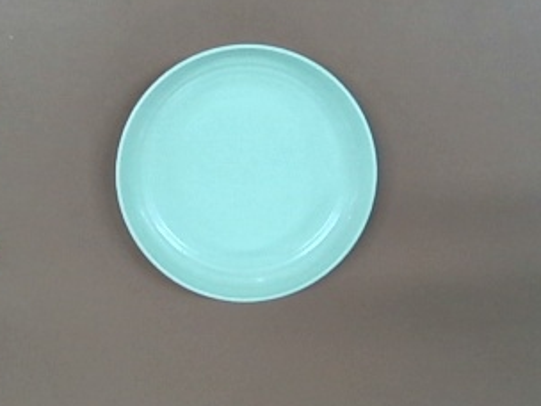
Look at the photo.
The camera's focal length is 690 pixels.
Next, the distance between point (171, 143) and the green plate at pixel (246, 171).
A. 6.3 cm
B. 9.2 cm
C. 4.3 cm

A.

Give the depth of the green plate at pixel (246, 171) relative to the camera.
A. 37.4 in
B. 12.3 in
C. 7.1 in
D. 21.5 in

D.

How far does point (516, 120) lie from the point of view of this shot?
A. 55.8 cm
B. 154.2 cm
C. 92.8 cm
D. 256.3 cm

A.

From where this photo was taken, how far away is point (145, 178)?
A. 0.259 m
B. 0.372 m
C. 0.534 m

C.

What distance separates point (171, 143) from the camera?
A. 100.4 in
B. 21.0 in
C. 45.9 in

B.

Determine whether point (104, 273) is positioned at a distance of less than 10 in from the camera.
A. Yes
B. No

B.

